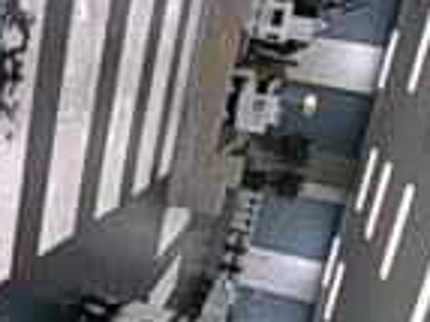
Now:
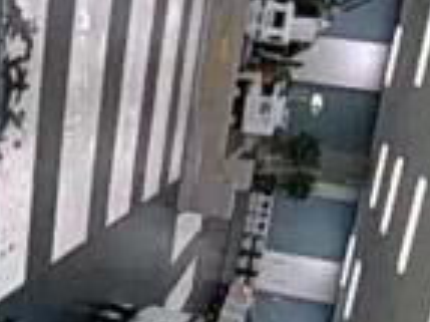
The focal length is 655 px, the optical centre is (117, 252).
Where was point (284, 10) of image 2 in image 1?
[282, 8]
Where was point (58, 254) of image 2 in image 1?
[45, 247]
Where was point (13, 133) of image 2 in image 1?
[5, 126]
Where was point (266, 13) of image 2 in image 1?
[264, 10]
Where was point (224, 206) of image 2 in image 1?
[213, 202]
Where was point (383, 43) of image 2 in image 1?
[379, 46]
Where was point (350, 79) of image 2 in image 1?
[344, 81]
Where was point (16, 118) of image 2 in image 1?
[9, 110]
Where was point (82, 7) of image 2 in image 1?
out of view
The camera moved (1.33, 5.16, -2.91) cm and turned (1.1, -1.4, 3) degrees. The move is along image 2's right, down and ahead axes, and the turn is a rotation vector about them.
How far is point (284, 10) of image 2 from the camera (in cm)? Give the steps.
Match in image 1: (282, 8)
Lens distortion: small
Corrected for the turn = (282, 8) rotated by (-1.1, 1.4, -3) degrees = (285, 12)
Shift in y = 12 - 10 = 2 px, too small to triangulate
Depth by eye ≈ 851.9 cm
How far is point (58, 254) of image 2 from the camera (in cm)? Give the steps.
Match in image 1: (45, 247)
Lens distortion: small
Corrected for the turn = (45, 247) rotated by (-1.1, 1.4, -3) degrees = (61, 263)
Shift in y = 263 - 254 = 9 px, too small to triangulate
Depth by eye ≈ 350.1 cm
